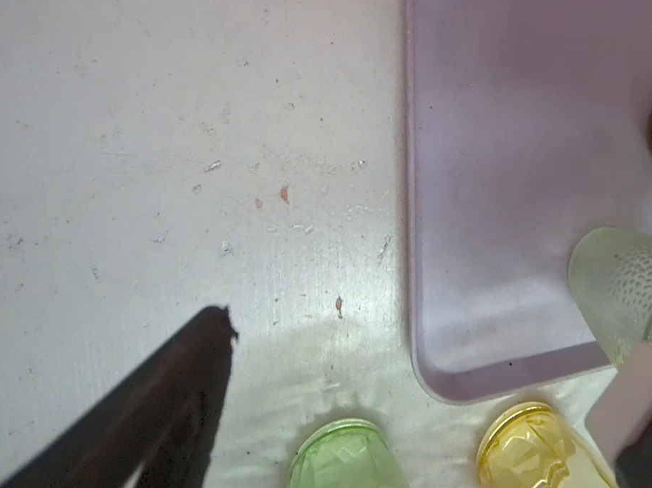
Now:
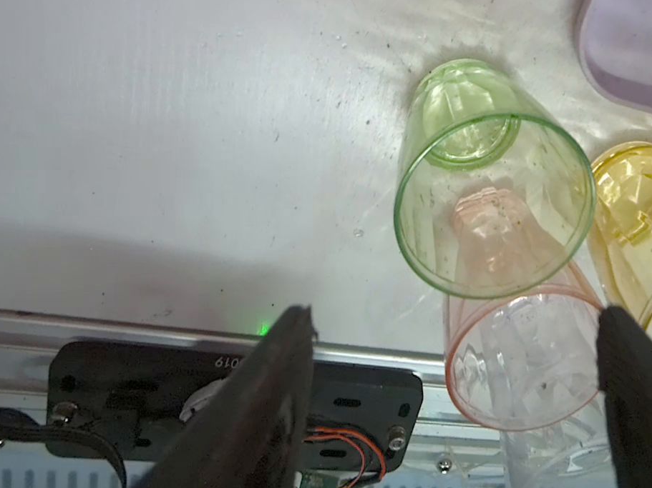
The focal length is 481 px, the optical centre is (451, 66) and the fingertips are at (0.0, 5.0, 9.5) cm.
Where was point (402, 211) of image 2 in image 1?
out of view
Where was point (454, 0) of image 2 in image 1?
[297, 384]
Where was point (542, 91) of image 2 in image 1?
[408, 414]
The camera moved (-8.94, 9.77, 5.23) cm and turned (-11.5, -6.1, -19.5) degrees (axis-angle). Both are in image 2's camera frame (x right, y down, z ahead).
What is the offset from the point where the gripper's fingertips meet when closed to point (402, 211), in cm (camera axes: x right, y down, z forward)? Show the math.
In image 1: out of view, so can't triangulate
Estimated depth ≈ 18.5 cm
Right of the camera ≈ -1.9 cm
Down from the camera ≈ 5.2 cm
From the fingertips = (right, down, depth) - fingertips = (-1.9, 5.2, 18.5) - (0.0, 5.0, 9.5) = (-1.9, 0.2, 9.0) cm
Between the fingers? no
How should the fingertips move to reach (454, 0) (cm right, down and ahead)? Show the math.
In image 1: (297, 384)
Lens distortion: small, but non-square pixels can throw off triangulation
Estimated depth ≈ 22.1 cm
Right of the camera = (x - centre x) · depth / focal length = (454 - 451) · 22.1 / 481 = 0.1 cm
Down from the camera = (y - centre y) · depth / focal length = (0 - 66) · 22.1 / 481 = -3.0 cm
From the fingertips = (right, down, depth) - fingertips = (0.1, -3.0, 22.1) - (0.0, 5.0, 9.5) = (0.1, -8.0, 12.6) cm
Between the fingers? no
